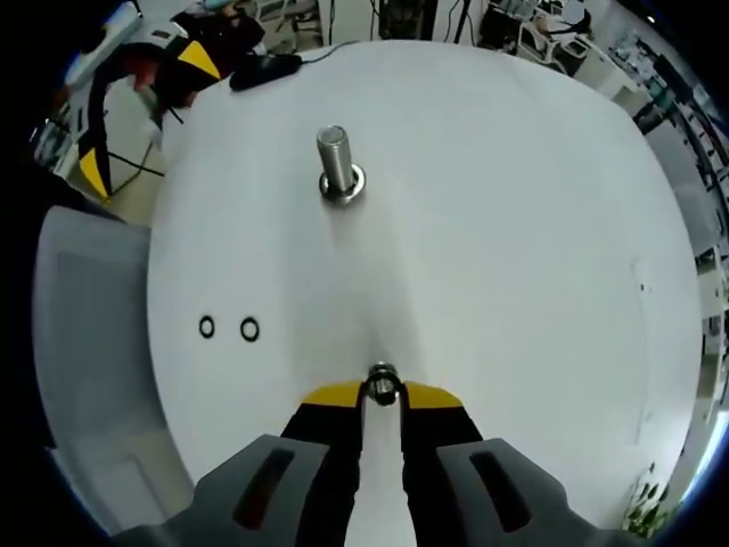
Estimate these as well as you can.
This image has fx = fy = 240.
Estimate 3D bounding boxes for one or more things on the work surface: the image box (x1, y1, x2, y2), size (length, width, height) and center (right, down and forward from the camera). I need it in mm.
silver metal bolt: [317, 125, 366, 205]; [34, 25, 68]; [-18, -69, 158] mm

